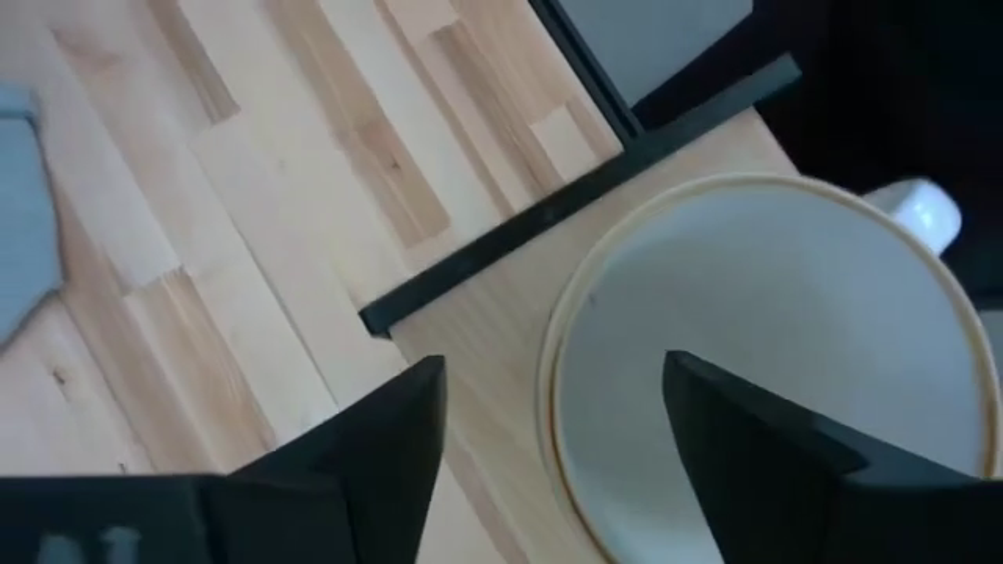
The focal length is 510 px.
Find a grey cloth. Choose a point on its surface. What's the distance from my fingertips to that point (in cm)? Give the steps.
Where the fingertips would meet: pixel (553, 376), depth ≈ 11.0 cm
Grey cloth: pixel (28, 242), depth ≈ 33.6 cm
Forward = object depth - fingertip depth = 33.6 - 11.0 = 22.6 cm
Right of the fingertips ≈ -32.9 cm
Down from the fingertips ≈ -4.9 cm
Distance = √(forward² + right² + down²) = √(22.6² + (-32.9)² + (-4.9)²) = 40.2 cm
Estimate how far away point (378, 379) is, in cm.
35.1
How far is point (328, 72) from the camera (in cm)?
37.4
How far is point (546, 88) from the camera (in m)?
0.384
